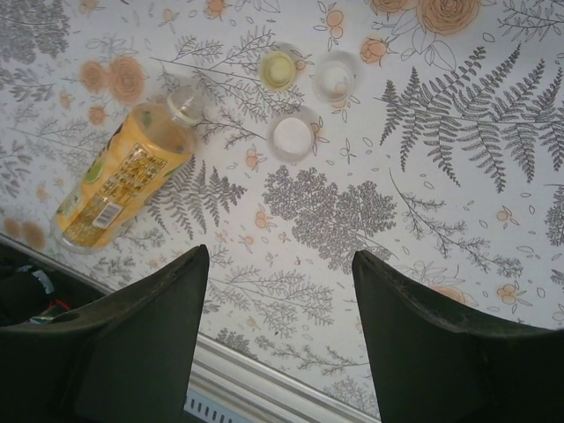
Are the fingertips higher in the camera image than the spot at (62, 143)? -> No
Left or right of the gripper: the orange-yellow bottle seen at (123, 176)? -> Left
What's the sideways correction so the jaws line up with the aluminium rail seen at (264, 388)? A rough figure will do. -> 20 mm to the left
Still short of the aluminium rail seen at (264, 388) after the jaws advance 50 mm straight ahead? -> No
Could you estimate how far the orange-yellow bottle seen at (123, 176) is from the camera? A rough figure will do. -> Approximately 302 mm
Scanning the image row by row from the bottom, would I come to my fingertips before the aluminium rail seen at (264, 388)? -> No
